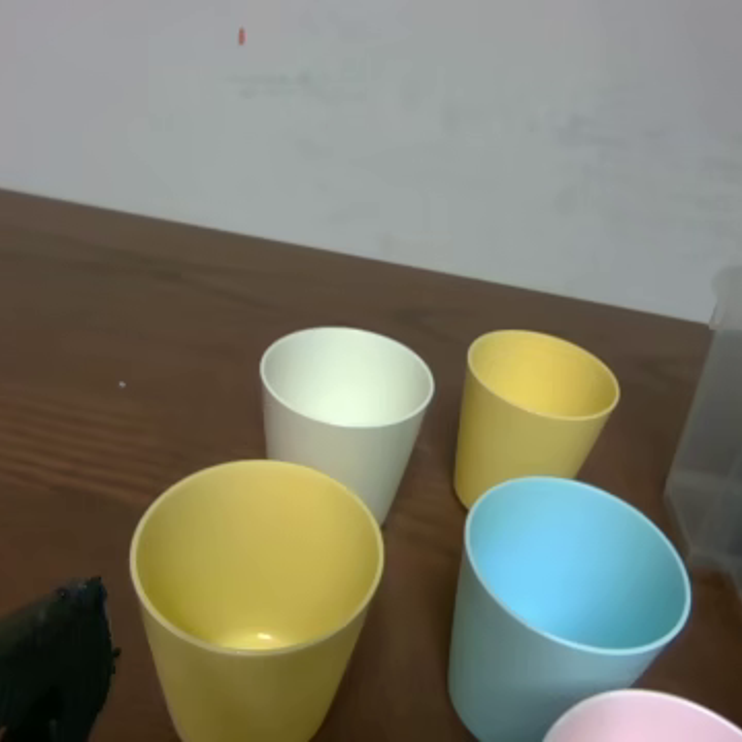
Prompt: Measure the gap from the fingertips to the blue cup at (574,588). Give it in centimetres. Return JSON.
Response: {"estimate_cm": 19.5}

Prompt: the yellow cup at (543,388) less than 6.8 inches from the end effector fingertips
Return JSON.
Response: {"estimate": false}

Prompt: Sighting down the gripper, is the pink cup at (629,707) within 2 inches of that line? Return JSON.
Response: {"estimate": false}

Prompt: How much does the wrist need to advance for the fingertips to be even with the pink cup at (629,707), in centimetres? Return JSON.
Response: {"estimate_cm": 6.5}

